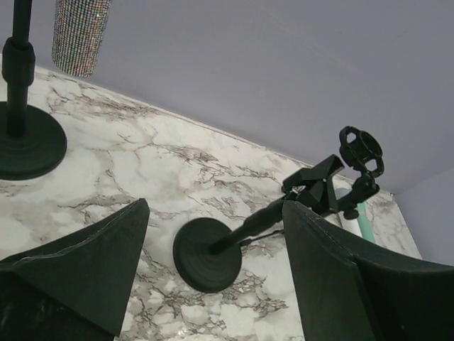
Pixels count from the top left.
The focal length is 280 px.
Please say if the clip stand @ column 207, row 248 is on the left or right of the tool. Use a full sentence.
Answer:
To reach the clip stand @ column 207, row 248, the hand has to go left.
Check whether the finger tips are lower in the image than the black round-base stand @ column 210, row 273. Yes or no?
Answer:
No.
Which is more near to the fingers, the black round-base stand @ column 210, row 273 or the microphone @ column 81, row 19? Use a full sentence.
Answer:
The hand is nearer to either the black round-base stand @ column 210, row 273 or the microphone @ column 81, row 19, and that one is the microphone.
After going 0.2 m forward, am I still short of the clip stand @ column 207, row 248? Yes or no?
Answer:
no
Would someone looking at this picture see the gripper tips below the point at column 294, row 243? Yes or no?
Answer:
No.
